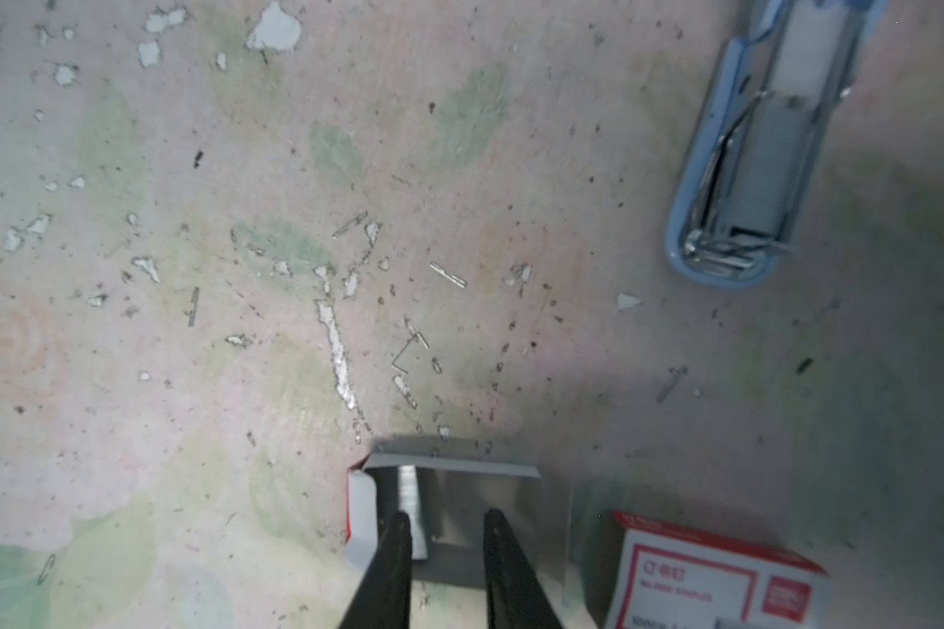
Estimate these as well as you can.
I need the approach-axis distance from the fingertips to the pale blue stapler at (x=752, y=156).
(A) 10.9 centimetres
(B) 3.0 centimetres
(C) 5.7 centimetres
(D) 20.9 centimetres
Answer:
B
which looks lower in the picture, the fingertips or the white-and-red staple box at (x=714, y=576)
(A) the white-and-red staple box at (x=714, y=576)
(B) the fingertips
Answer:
A
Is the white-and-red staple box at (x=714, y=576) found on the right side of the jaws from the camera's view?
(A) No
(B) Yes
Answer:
B
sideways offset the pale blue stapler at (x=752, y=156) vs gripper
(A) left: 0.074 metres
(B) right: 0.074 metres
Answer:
B
